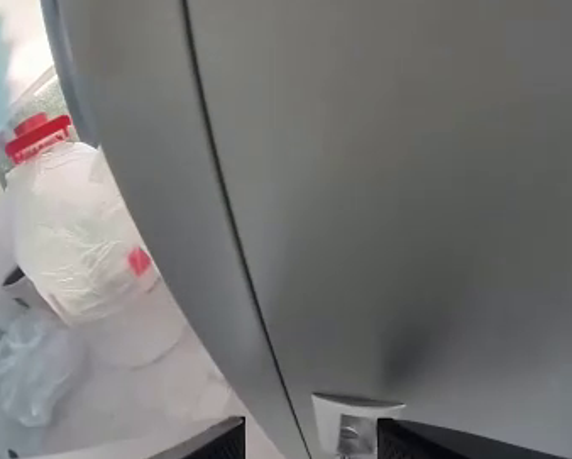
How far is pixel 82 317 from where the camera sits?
1.322 feet

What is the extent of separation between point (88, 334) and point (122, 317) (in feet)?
0.291

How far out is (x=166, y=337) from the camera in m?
0.521

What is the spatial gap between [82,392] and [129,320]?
0.272m

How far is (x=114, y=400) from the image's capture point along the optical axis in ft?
1.435

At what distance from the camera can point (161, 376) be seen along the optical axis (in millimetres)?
469

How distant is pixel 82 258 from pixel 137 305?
0.500 ft

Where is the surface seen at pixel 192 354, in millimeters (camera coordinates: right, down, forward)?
(-212, 263, 501)

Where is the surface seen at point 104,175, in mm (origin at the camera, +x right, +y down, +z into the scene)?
(-300, -102, 396)

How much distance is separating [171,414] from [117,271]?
28.9 centimetres

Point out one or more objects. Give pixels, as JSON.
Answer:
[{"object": "locker door", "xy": [486, 165]}]

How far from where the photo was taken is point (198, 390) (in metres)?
0.428

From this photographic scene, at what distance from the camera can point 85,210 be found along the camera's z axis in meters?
0.370

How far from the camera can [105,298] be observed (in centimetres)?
41.7

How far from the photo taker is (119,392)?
45.4cm
